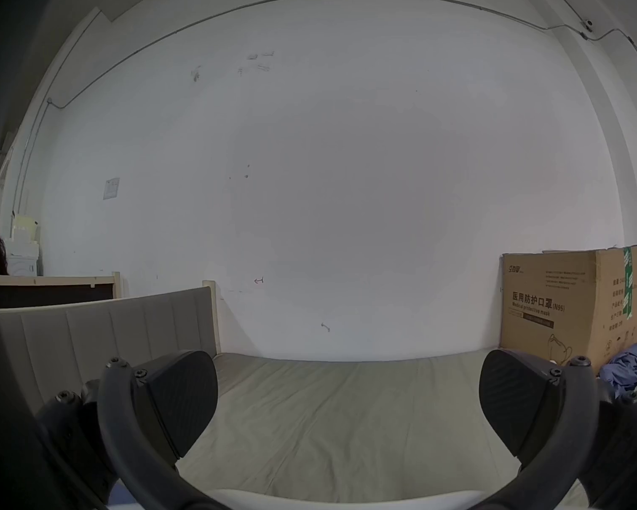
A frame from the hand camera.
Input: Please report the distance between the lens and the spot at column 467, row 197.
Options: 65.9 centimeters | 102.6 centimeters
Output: 102.6 centimeters
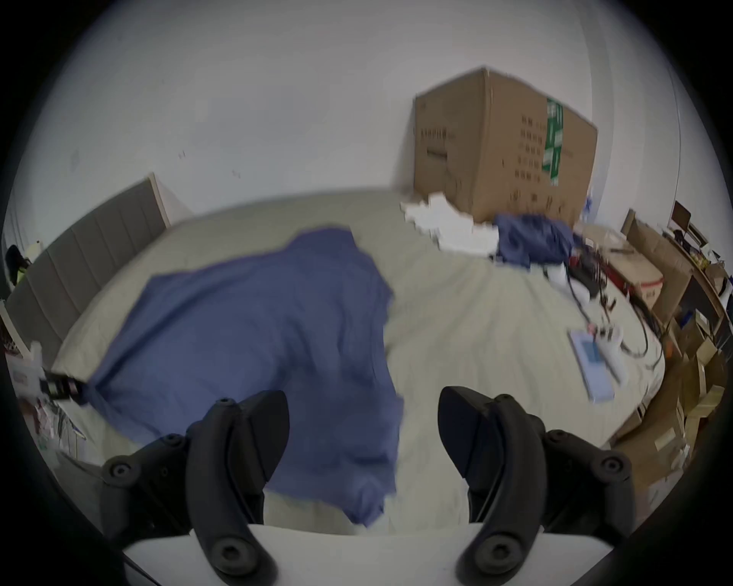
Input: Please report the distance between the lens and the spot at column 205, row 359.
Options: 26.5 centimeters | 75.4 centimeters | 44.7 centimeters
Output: 26.5 centimeters
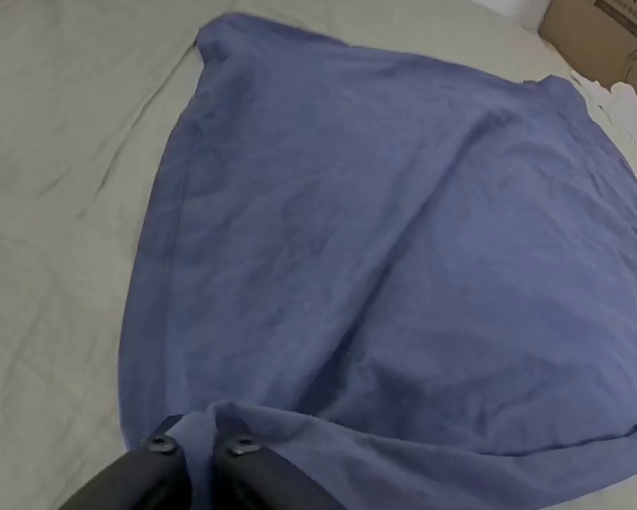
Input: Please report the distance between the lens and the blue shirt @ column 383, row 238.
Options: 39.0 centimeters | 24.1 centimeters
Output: 24.1 centimeters
